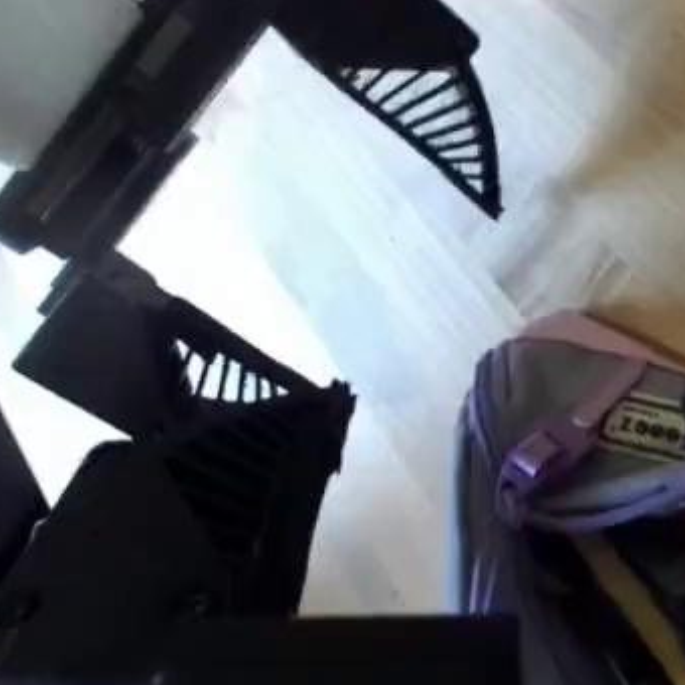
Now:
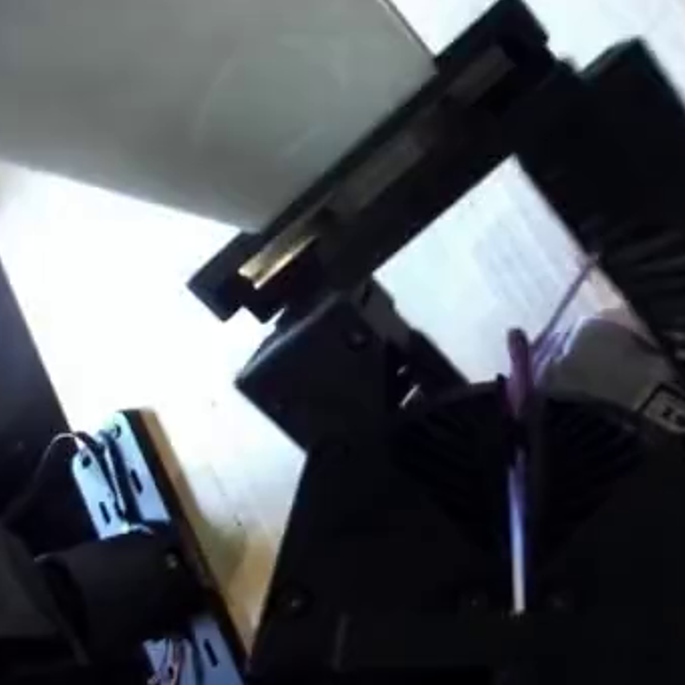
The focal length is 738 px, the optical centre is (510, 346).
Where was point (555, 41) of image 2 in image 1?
hidden
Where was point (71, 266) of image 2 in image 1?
hidden
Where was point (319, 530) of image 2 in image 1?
on the gripper
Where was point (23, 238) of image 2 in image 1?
out of view
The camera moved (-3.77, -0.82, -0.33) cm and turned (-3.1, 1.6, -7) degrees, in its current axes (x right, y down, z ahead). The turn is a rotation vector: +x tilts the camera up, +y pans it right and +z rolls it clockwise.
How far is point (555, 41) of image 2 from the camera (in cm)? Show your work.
Same point in image 1: hidden, so can't triangulate
Estimated depth ≈ 30.6 cm
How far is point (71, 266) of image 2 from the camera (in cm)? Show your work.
Same point in image 1: hidden, so can't triangulate
Estimated depth ≈ 48.7 cm
